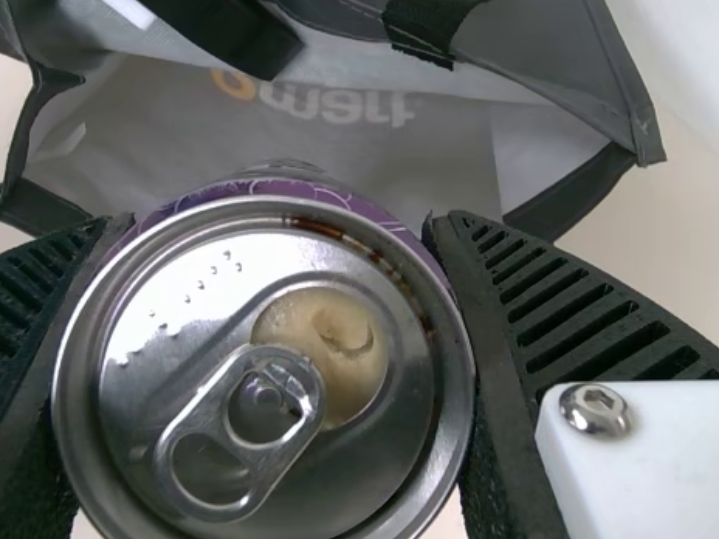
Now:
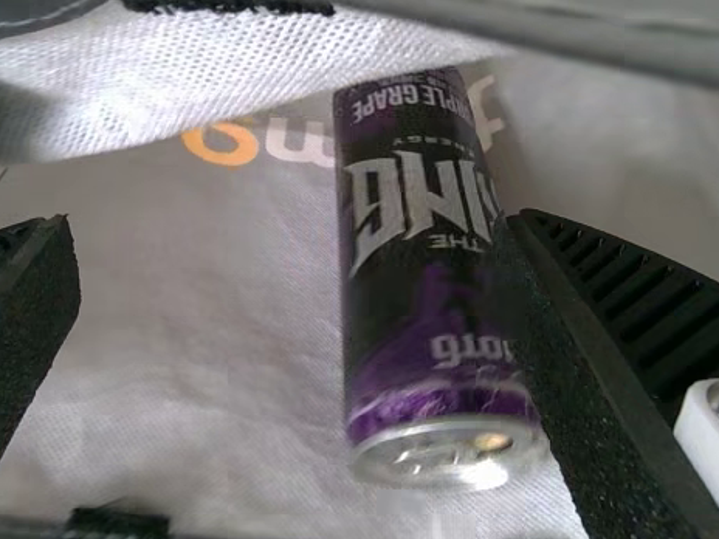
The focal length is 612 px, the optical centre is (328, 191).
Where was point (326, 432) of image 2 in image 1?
hidden
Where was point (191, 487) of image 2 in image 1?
hidden
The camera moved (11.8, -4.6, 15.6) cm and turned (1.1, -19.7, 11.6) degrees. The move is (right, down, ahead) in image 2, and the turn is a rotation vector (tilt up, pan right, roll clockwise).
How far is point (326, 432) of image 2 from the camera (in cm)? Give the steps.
Same point in image 1: hidden, so can't triangulate
Depth by eye ≈ 19.4 cm
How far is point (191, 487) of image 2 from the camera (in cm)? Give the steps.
Same point in image 1: hidden, so can't triangulate
Depth by eye ≈ 17.2 cm
